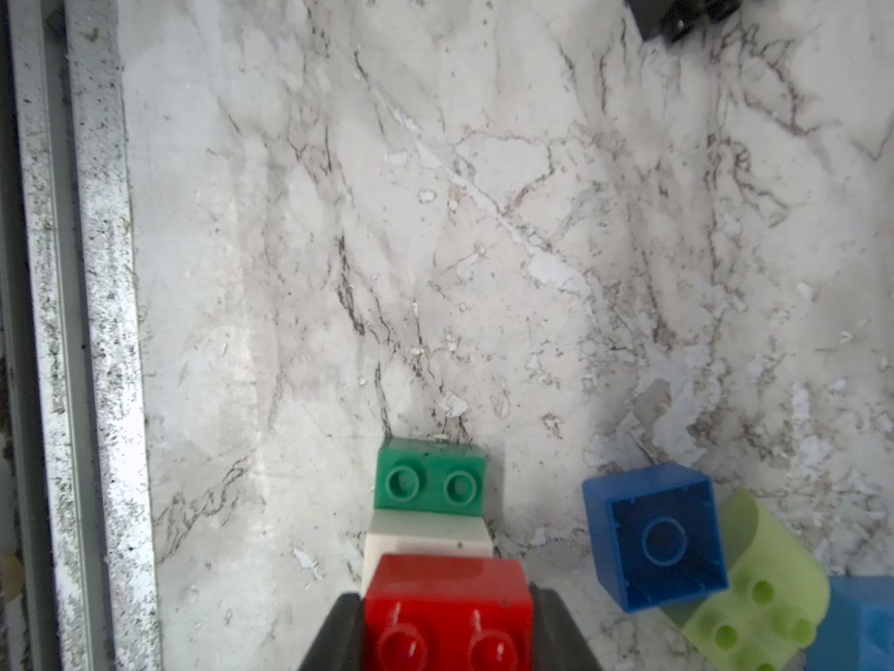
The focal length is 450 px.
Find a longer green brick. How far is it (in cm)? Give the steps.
Location: (429, 474)
Endpoints: (376, 472), (484, 481)
Apparent size = √((484 − 376)² + (481 − 472)²) = 108 px
Actual size ≈ 3.1 cm
Depth = focal length × actual size / apparent size = 450 × 3.1 / 108 = 12.9 cm
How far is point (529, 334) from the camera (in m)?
0.149
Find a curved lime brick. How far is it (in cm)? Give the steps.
Location: (753, 624)
Endpoints: (698, 647), (800, 543)
Apparent size = √((800 − 698)² + (647 − 543)²) = 146 px
Actual size ≈ 4.4 cm
Depth = focal length × actual size / apparent size = 450 × 4.4 / 146 = 13.6 cm
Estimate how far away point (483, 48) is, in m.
0.147
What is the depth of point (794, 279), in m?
0.153
